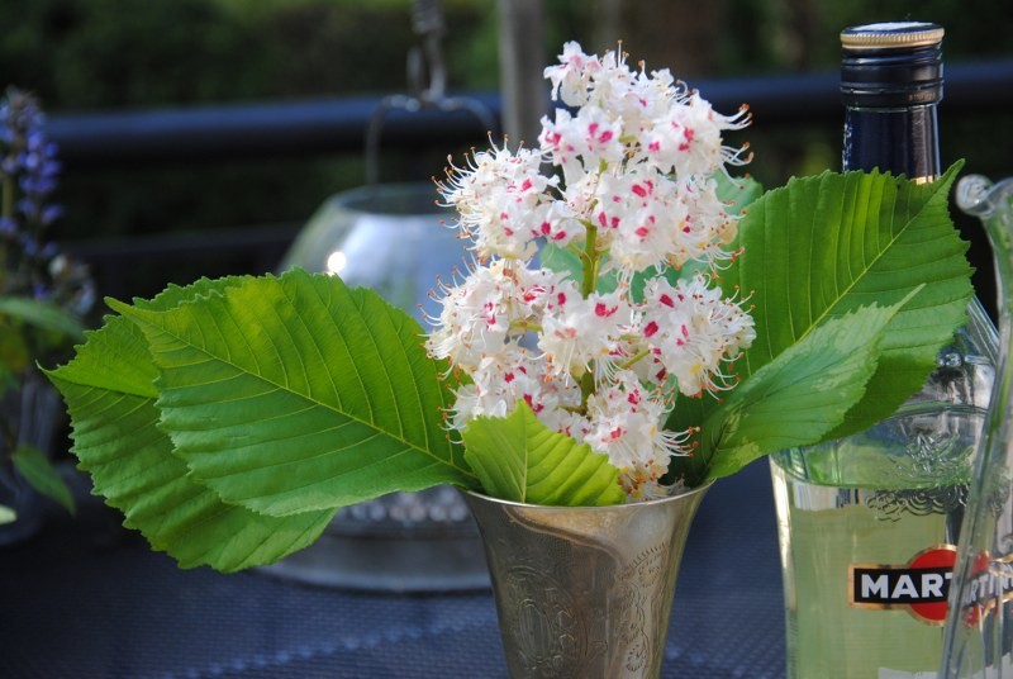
1. What is the true length of the vase rim, not its size in pixels? Tell me briefly.
At full length, the vase rim measures close to 72 mm.
2. How long is the green leaf seen at column 302, row 394 at its longest point? Tell me briefly.
End to end, the green leaf seen at column 302, row 394 spans about 108 mm.
3. Is the breadth of the white flower seen at column 598, row 233 smaller than 200 mm?
Yep
4. How wide should I open the fingers to get around the black bottle cap? Tell me briefly.
Edge to edge, the black bottle cap spans 30 mm.
